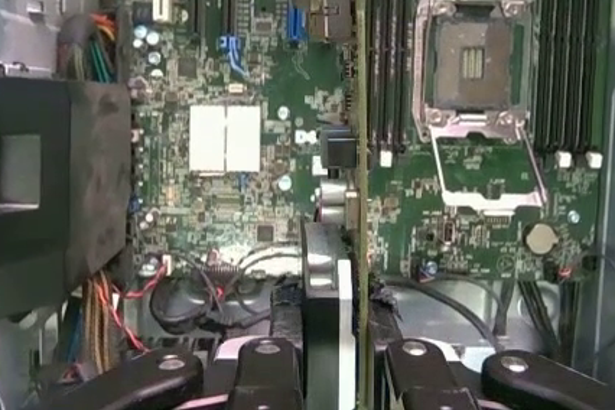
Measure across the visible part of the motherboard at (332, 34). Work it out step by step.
Real span ≈ 30.4 cm
Edges: (131, 30), (605, 40)
Span in the image = √((605 − 131)² + (40 − 30)²) = 474 px
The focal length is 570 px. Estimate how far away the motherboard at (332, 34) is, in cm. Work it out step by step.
Distance from the camera = focal length × real span / span in the image = 570 × 30.4 / 474 = 36.6 cm
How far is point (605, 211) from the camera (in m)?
0.372
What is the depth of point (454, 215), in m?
0.375
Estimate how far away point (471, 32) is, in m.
0.365
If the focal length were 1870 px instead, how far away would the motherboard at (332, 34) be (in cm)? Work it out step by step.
Distance from the camera = focal length × real span / span in the image = 1870 × 30.4 / 474 = 119.9 cm
